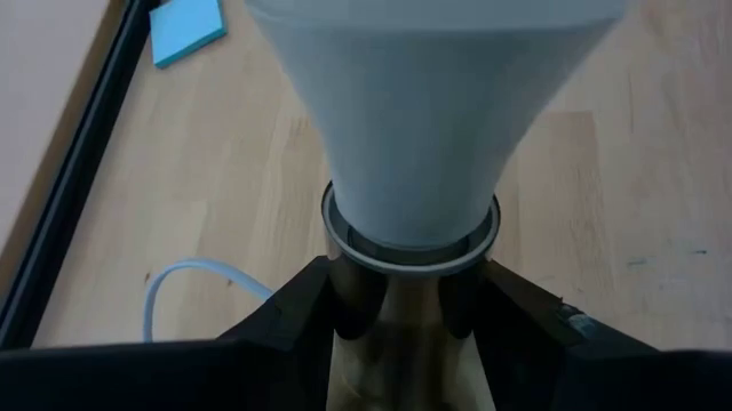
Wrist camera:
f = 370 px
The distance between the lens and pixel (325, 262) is 9.9 cm.
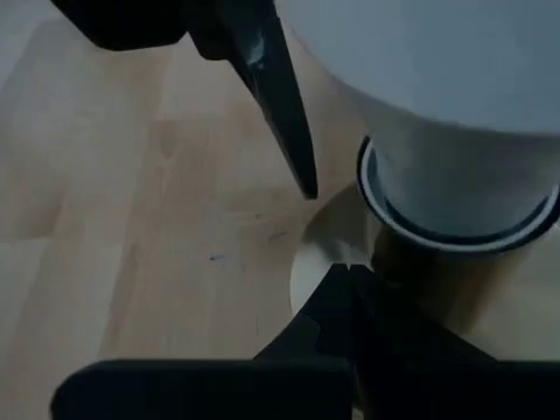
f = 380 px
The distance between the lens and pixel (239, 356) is 14.8 cm.
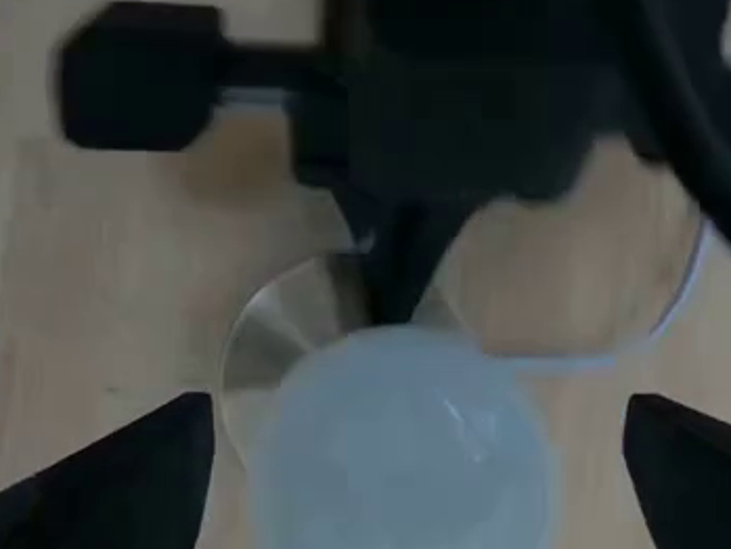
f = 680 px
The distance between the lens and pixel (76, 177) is 25.5 cm.
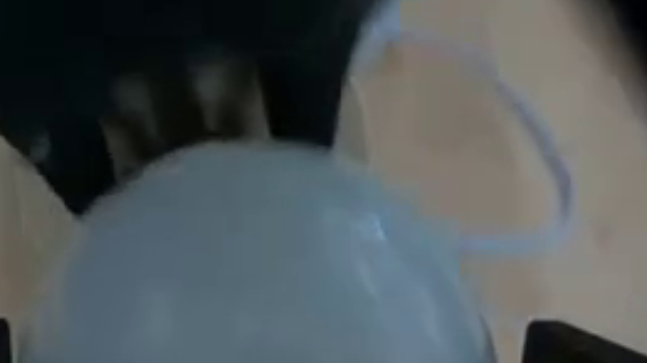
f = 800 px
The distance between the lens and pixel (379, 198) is 10.4 cm.
